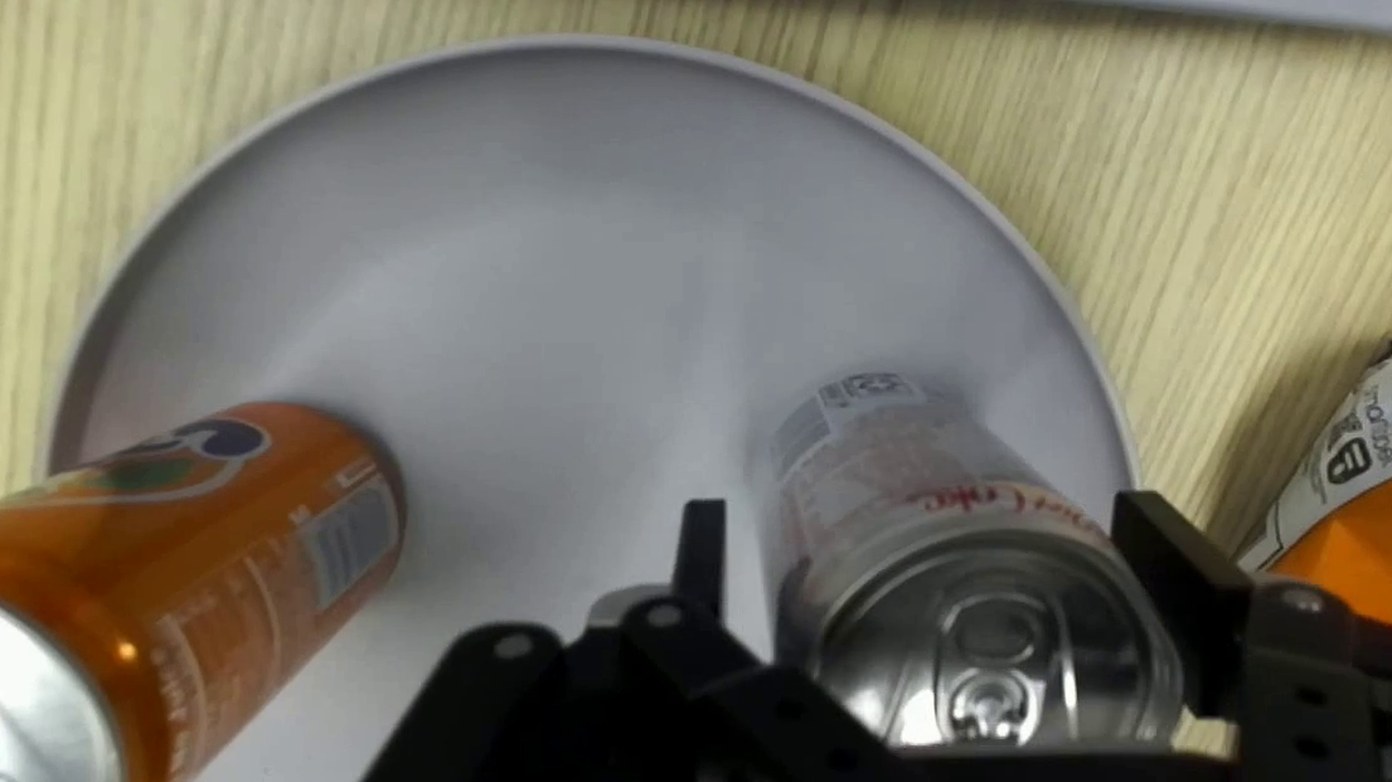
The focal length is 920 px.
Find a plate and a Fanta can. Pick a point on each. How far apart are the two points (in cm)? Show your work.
Plate: pixel (592, 253), depth ~ 21.2 cm
Fanta can: pixel (203, 592), depth ~ 15.0 cm
Difference across the image ~ 8.6 cm
Depth difference = 21.2 - 15.0 = 6.2 cm
Total distance = sqrt(difference across the image**2 + depth difference**2) = sqrt(8.6**2 + 6.2**2) = 10.6 cm
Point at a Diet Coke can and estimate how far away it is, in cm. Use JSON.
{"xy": [945, 555], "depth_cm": 12.9}
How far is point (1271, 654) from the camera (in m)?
0.101
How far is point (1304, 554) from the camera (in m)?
0.202
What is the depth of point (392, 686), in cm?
24.1
